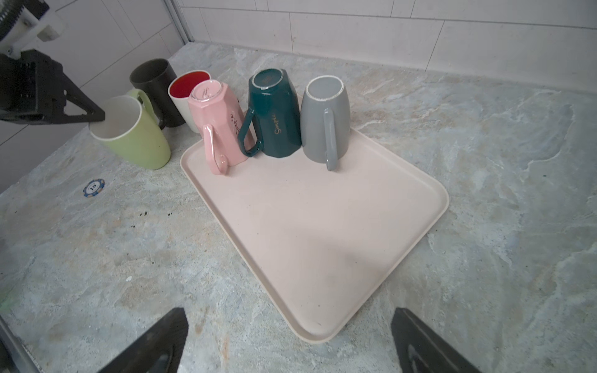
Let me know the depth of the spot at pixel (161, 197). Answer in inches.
~14.8 inches
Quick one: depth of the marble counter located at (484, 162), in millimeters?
~314 millimeters
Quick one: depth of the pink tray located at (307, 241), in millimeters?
~292 millimeters
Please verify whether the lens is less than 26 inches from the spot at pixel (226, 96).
yep
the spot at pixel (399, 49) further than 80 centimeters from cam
nope
